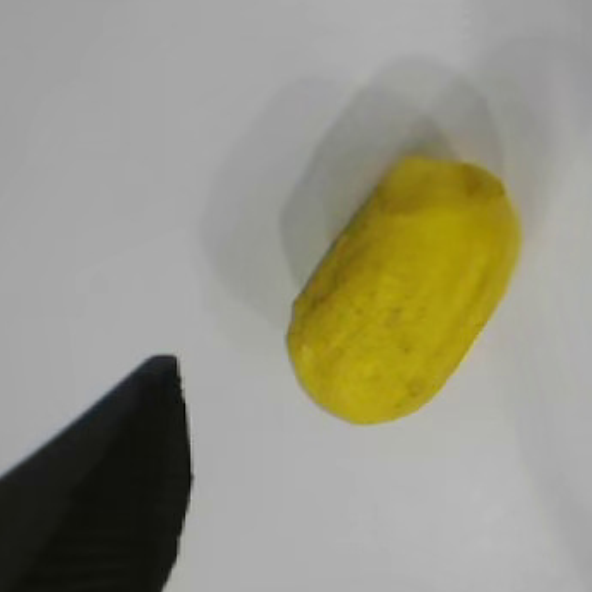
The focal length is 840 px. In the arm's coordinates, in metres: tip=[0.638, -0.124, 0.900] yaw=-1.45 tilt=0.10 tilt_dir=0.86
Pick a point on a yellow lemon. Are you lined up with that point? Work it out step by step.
Yellow lemon: pixel (402, 292)
Where the gripper would land: (417, 233)
Offset right in the picture ≈ -0.004 m
Offset up in the picture ≈ -0.013 m
Picture right, in the arm's axes = (cos(yaw), sin(yaw)) = (cos(-1.45), sin(-1.45)) = (0.121, -0.993)
Picture up, in the arm's axes = (-sin(yaw), cos(yaw)) = (0.993, 0.121)
Move = offset right · picture right + offset up · picture up = -0.004 · (0.121, -0.993) + (-0.013) · (0.993, 0.121) = (-0.013, 0.002) m
New position = tip + move = (0.638, -0.124) + (-0.013, 0.002) = (0.625, -0.122) m
Distance to move = √((-0.013)² + 0.002²) = 0.013 m
Lined up (within 0.02 m)? 0.013 < 0.02, so yes
